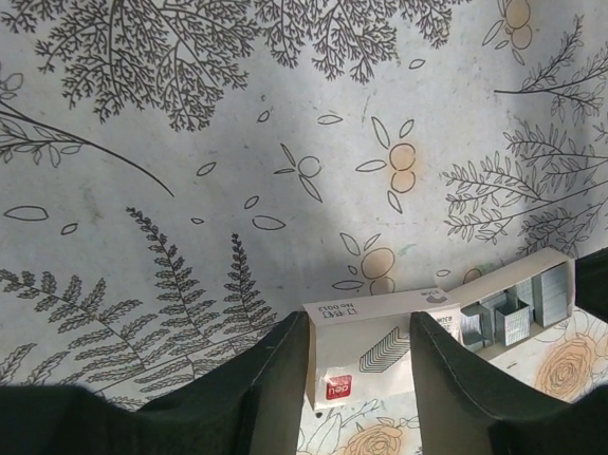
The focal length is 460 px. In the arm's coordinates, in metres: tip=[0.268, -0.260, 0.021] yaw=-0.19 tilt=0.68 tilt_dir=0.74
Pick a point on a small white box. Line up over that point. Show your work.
Small white box: pixel (361, 364)
Going straight down, the gripper lands at: (361, 315)
Offset right in the picture ≈ -0.002 m
Offset up in the picture ≈ -0.016 m
Picture right, in the arm's axes = (cos(yaw), sin(yaw)) = (cos(-0.19), sin(-0.19)) = (0.982, -0.189)
Picture up, in the arm's axes = (-sin(yaw), cos(yaw)) = (0.189, 0.982)
Move = offset right · picture right + offset up · picture up = -0.002 · (0.982, -0.189) + (-0.016) · (0.189, 0.982) = (-0.005, -0.015) m
Target = tip + move = (0.268, -0.260) + (-0.005, -0.015) = (0.263, -0.275) m
Length of the move = √((-0.005)² + (-0.015)²) = 0.016 m
Already lined up (within 0.02 m)? 0.016 < 0.02, so yes
